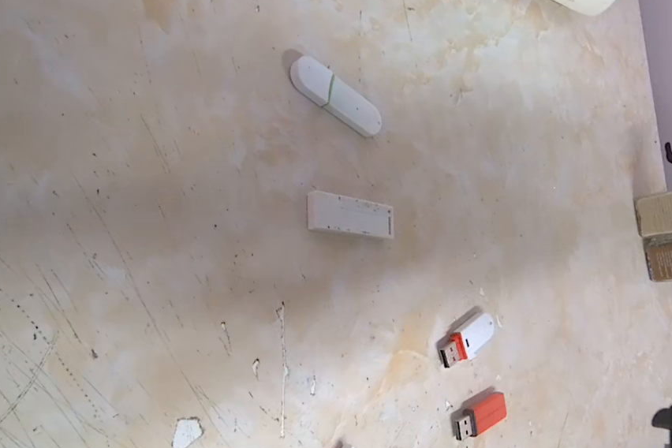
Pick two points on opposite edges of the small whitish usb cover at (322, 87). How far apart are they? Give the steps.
Actual span: about 5.9 cm
Edges: (292, 63), (379, 131)
Apparent span = sqrt((379 - 292)^2 + (131 - 63)^2) = 110 px
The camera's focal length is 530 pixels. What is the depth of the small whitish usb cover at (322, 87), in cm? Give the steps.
Depth = focal length * actual span / apparent span = 530 * 5.9 / 110 = 28.4 cm
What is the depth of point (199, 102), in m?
0.229
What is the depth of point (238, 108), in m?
0.242
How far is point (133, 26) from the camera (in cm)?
21.1
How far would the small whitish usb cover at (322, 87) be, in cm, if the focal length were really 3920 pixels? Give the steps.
Depth = focal length * actual span / apparent span = 3920 * 5.9 / 110 = 210.3 cm
